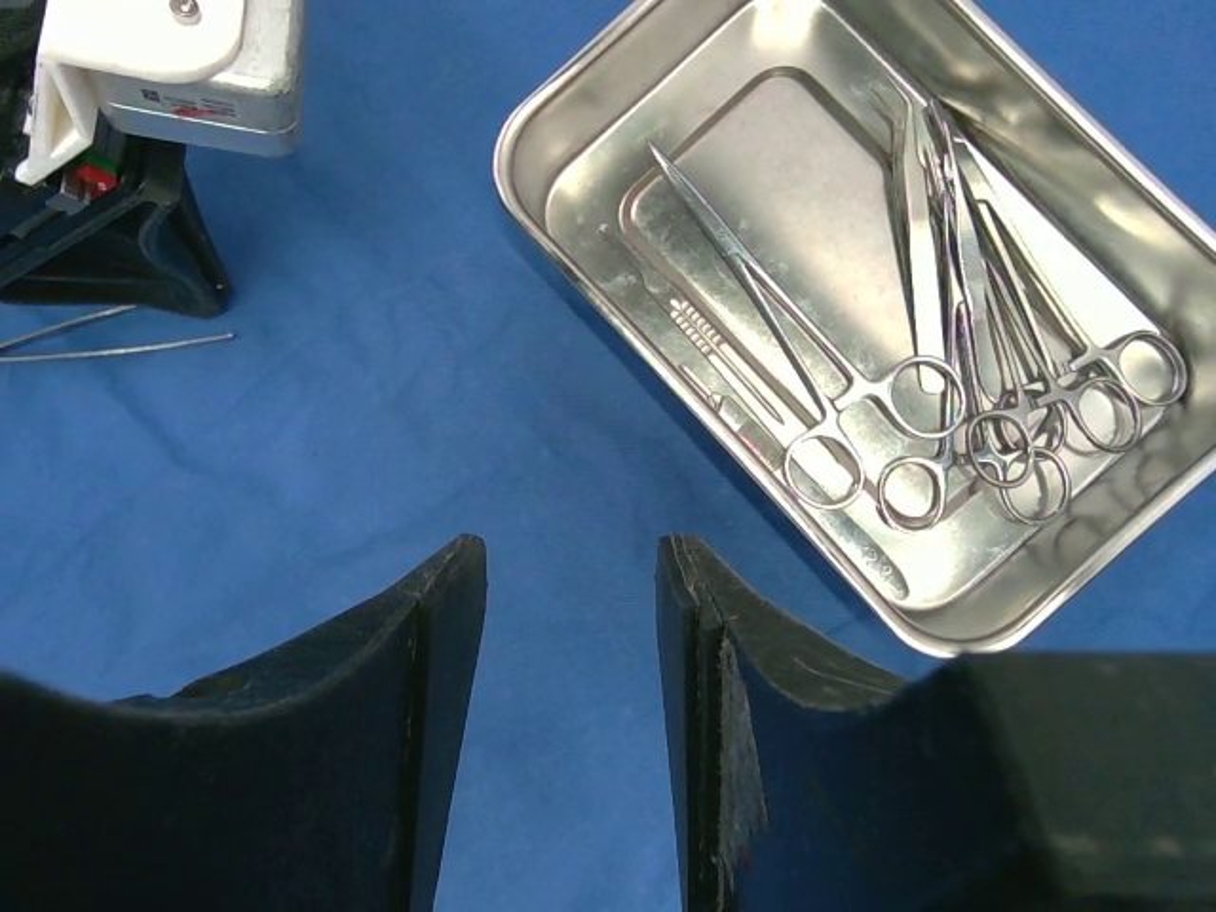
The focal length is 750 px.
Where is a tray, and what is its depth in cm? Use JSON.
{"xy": [749, 94], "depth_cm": 29.1}
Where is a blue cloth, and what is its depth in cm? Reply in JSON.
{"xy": [415, 390], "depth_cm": 29.6}
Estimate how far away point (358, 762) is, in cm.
7.4
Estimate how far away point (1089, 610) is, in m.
0.266
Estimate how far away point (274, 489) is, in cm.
30.0
